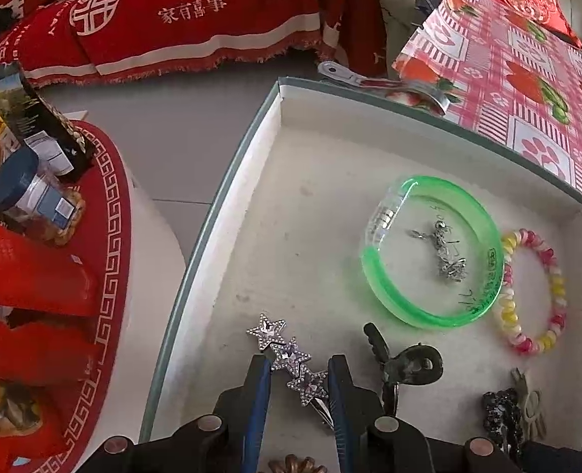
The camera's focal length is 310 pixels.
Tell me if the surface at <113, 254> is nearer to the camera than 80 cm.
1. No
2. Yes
2. Yes

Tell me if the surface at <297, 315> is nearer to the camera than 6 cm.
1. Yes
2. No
2. No

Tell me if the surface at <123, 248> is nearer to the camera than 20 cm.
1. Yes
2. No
2. No

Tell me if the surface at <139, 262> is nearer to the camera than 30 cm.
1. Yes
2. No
2. No

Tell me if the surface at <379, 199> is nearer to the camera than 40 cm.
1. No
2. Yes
2. Yes

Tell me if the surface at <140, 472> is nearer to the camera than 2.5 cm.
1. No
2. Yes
1. No

